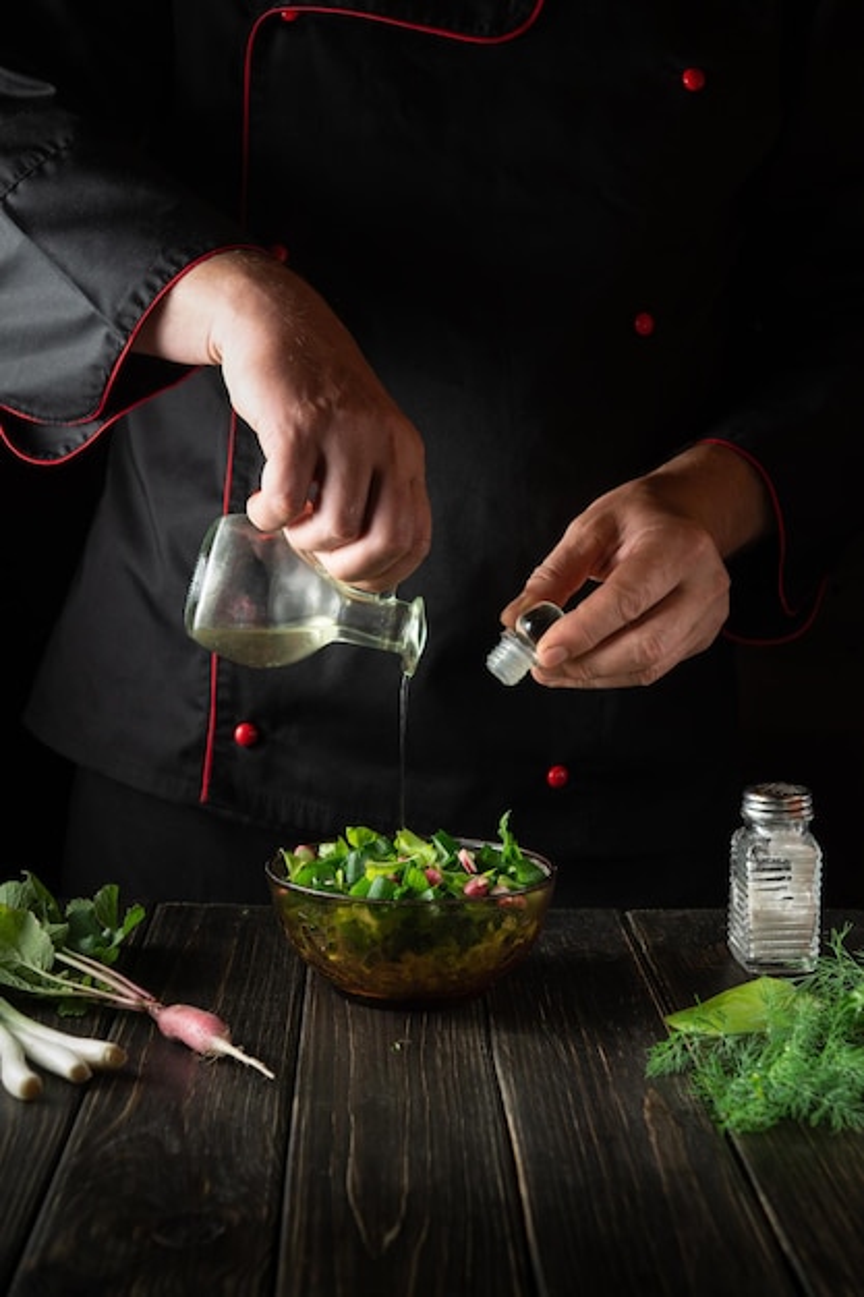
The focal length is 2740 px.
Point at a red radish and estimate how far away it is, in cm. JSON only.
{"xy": [160, 1014], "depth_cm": 137.4}
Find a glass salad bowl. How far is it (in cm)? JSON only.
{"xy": [411, 912], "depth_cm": 136.8}
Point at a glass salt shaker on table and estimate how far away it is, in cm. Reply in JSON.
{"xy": [775, 881], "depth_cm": 147.9}
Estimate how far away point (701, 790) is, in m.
1.794
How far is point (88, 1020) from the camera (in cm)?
139.8
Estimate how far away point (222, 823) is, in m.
1.735
